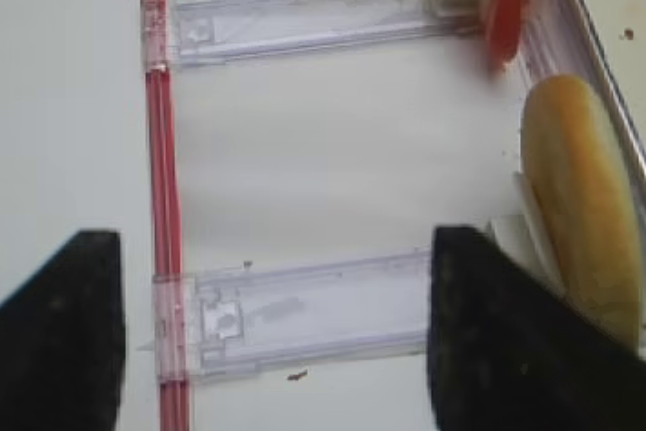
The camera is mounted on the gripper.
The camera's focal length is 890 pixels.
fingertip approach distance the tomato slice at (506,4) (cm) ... 23.7
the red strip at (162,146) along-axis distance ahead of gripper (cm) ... 24.0
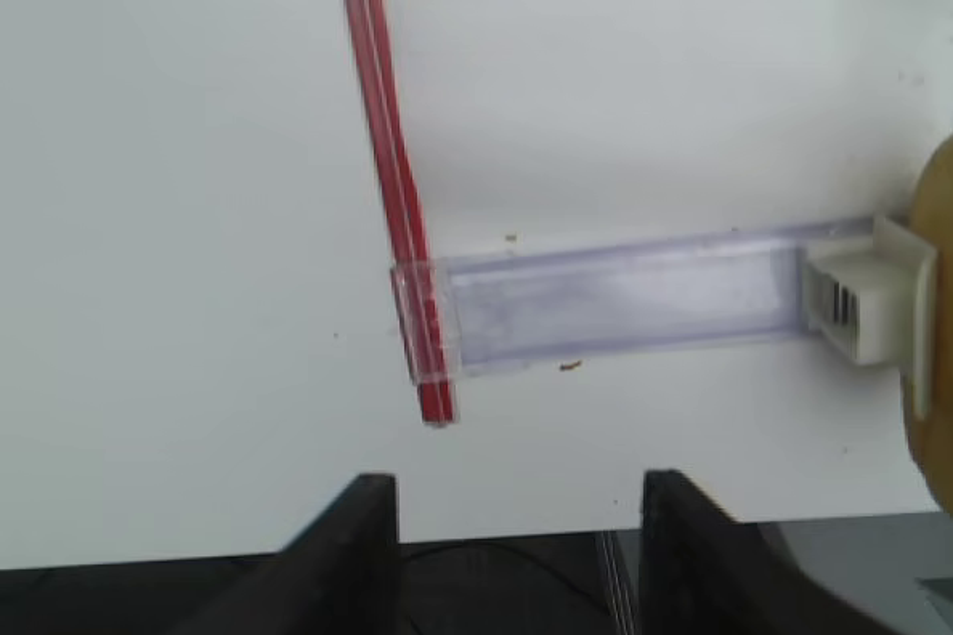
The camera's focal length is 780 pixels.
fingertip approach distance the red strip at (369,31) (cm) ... 13.1
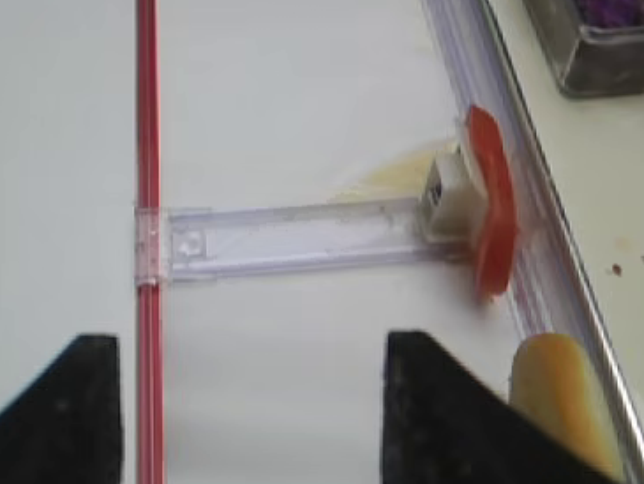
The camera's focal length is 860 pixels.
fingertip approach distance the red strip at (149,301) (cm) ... 23.9
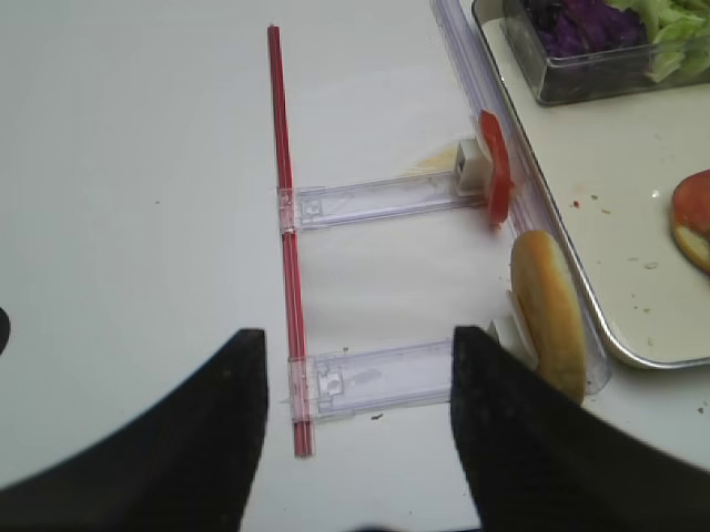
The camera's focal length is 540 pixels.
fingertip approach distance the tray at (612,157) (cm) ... 30.6
